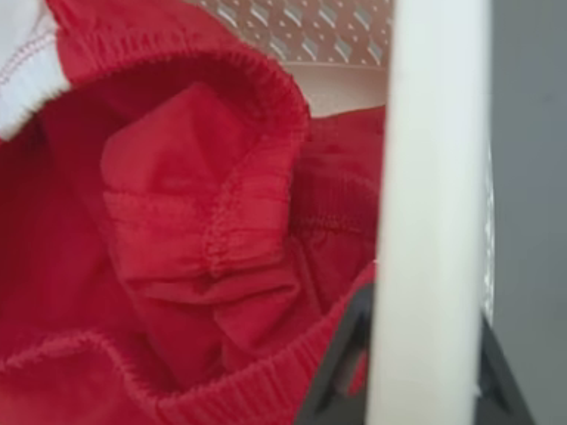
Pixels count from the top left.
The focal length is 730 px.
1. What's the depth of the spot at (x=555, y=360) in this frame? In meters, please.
0.241 meters
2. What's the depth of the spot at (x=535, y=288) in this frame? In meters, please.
0.248 meters
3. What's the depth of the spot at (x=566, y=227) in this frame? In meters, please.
0.248 meters
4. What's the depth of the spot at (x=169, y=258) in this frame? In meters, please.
0.171 meters
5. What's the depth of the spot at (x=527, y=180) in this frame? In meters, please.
0.255 meters
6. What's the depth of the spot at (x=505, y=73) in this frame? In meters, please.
0.265 meters
